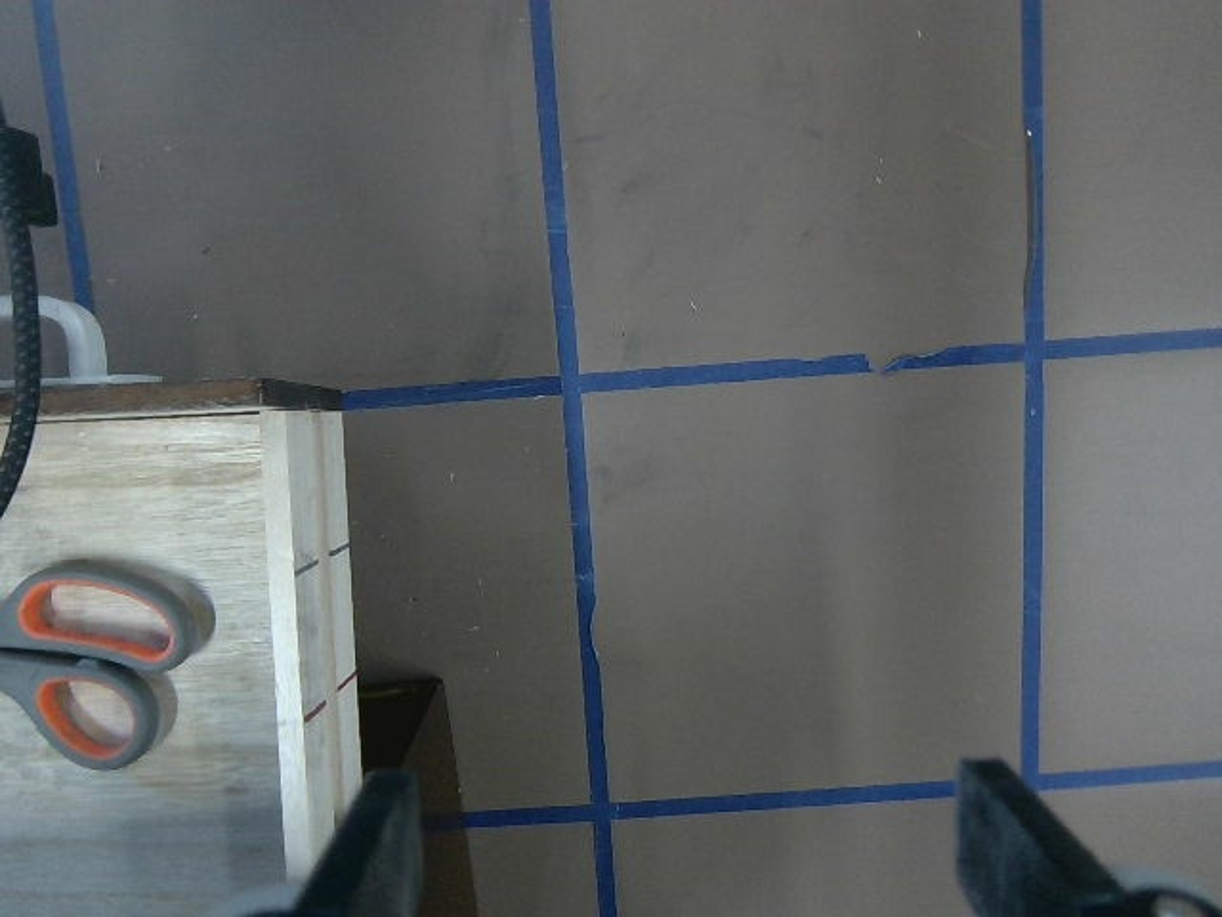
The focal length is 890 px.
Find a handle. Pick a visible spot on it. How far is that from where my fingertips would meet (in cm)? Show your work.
Where the fingertips would meet: at (680, 781), depth ≈ 16.0 cm
Handle: at (58, 688), depth ≈ 35.3 cm
Ahead = object depth − fingertip depth = 35.3 − 16.0 = 19.3 cm
Right of the fingertips ≈ -23.4 cm
Down from the fingertips ≈ 3.3 cm
Straight-line distance = √(ahead² + right² + down²) = √(19.3² + (-23.4)² + 3.3²) = 30.5 cm
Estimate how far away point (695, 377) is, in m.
0.458
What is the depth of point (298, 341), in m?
0.456
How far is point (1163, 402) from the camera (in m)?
0.460
